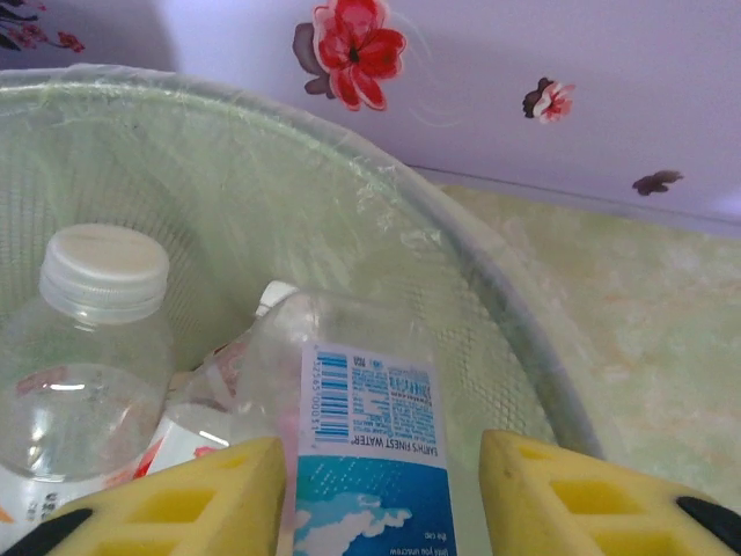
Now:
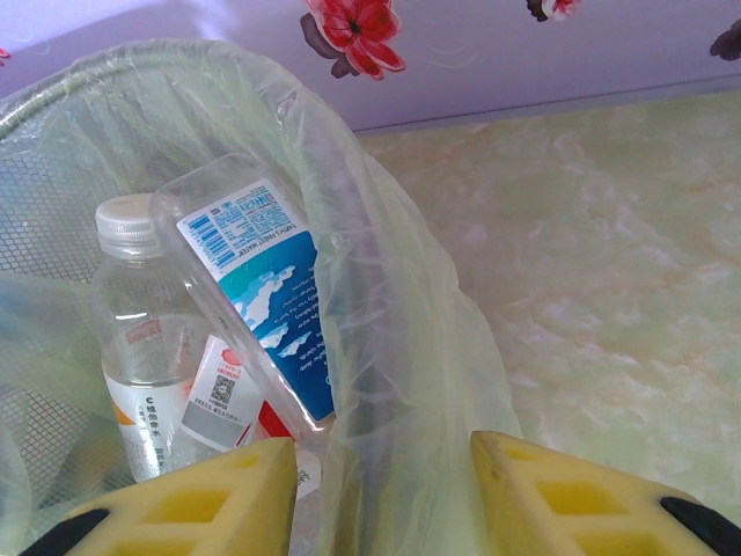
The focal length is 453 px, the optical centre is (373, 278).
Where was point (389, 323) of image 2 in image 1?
out of view
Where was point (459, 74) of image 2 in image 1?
[433, 133]
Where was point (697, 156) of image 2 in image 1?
[613, 270]
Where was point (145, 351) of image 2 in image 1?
[107, 445]
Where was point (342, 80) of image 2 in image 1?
[313, 97]
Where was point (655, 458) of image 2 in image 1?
hidden
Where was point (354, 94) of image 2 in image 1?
[319, 114]
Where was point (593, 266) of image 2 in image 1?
hidden
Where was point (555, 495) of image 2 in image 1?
on the gripper
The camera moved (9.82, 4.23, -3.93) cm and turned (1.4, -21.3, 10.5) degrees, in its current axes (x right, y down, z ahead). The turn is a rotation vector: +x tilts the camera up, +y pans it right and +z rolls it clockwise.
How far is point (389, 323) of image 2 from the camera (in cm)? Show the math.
Same point in image 1: out of view, so can't triangulate
Estimated depth: about 8.2 cm
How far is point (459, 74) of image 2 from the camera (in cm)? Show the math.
Same point in image 1: (433, 133)
Lens distortion: small
Without the rotation = (433, 133) rotated by (-1.4, 21.3, -10.5) degrees = (588, 103)
Shift in x = 588 - 459 = 129 px
Pixels from centre = 588 - 373 = 215 px
Depth = (focal length * move right - pixels from centre * move ahead) / shift = (453 * 9.82 - 215 * (-3.93)) / 129 = (4448.46 - (-844.95)) / 129 = 5293.41 / 129 = 41.0 cm
